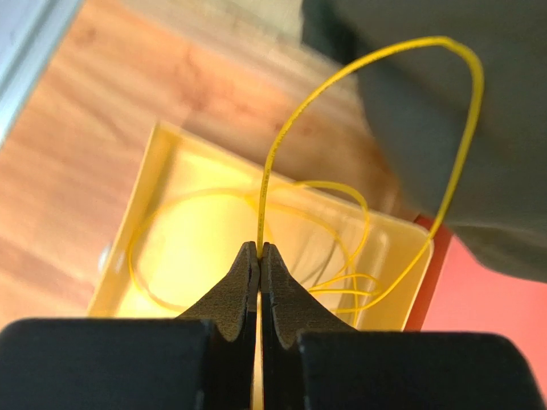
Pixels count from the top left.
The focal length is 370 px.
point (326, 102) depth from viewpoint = 271 millimeters
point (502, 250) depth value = 158 millimeters
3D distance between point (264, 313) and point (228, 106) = 232 millimeters
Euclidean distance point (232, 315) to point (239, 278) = 26 millimeters
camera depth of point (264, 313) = 84 millimeters
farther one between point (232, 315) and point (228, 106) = point (228, 106)
